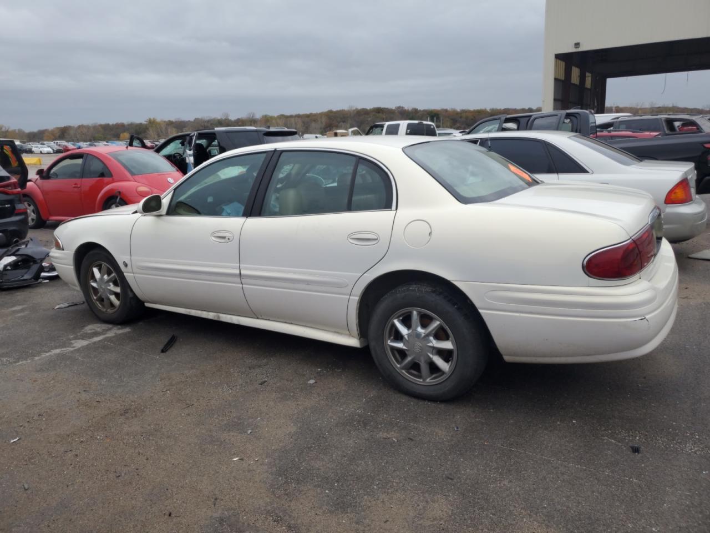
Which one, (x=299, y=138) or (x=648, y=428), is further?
(x=299, y=138)

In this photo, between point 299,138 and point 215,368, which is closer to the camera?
point 215,368

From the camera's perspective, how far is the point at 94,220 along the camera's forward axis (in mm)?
5348

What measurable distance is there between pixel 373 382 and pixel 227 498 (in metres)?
1.43

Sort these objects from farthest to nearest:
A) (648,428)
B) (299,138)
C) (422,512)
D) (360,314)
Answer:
(299,138) → (360,314) → (648,428) → (422,512)

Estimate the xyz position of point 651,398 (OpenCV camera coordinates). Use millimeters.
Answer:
(1766, 785, 3611)

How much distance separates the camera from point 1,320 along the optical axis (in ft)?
19.2

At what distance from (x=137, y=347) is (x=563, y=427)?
3288 mm

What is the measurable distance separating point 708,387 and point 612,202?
1279 mm

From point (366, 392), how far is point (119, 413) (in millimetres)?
1538

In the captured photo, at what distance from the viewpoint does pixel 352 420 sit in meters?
3.54

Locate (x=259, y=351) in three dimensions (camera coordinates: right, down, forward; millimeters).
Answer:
(-736, 659, 4691)

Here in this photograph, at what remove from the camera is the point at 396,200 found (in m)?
3.69

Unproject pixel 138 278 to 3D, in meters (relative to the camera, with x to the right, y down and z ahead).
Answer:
(-1.78, 0.10, 5.00)

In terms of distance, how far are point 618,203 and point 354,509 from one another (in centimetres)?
232

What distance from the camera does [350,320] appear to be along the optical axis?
3.88 metres

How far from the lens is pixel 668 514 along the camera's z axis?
8.41ft

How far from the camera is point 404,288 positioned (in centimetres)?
362

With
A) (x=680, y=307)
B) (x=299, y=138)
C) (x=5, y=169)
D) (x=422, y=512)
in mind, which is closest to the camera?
(x=422, y=512)

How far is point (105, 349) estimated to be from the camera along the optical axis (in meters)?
4.87

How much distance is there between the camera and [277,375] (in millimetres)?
4234

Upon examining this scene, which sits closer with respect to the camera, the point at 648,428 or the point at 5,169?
the point at 648,428

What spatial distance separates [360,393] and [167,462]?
49.4 inches
